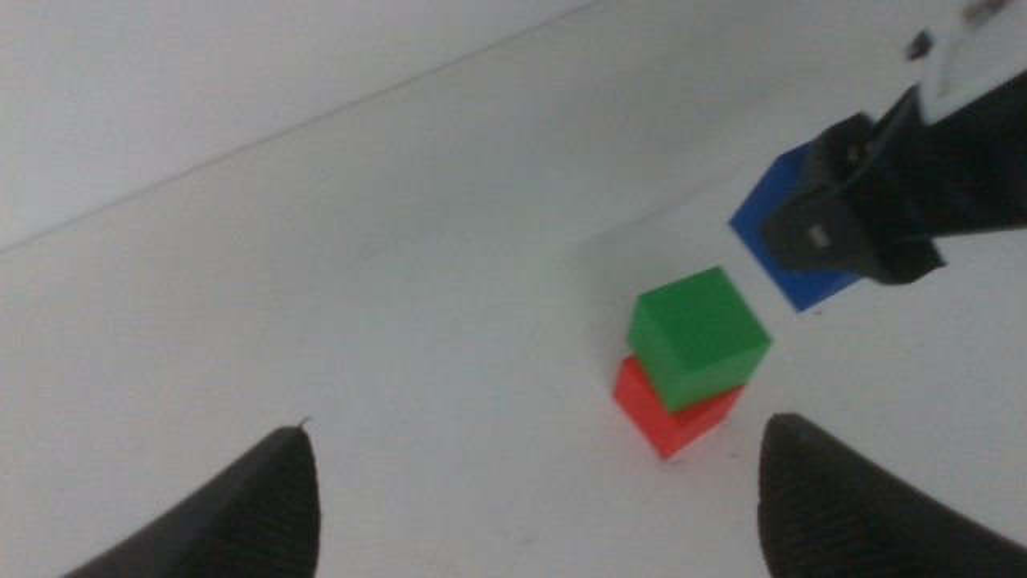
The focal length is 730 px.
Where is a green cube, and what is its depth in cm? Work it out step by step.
Pixel: (697, 336)
Edge pixels: (643, 365), (749, 308)
Span in the image = sqrt((749 - 643)^2 + (365 - 308)^2) = 120 px
True span: about 6.4 cm
Distance from the camera = focal length * true span / span in the image = 730 * 6.4 / 120 = 38.9 cm
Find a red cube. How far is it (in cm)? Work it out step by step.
Pixel: (668, 427)
Edge pixels: (615, 398), (716, 425)
Span in the image = sqrt((716 - 615)^2 + (425 - 398)^2) = 105 px
True span: about 6.2 cm
Distance from the camera = focal length * true span / span in the image = 730 * 6.2 / 105 = 43.1 cm
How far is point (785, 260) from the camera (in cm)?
25.8
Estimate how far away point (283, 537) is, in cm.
10.4
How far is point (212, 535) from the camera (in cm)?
8.5
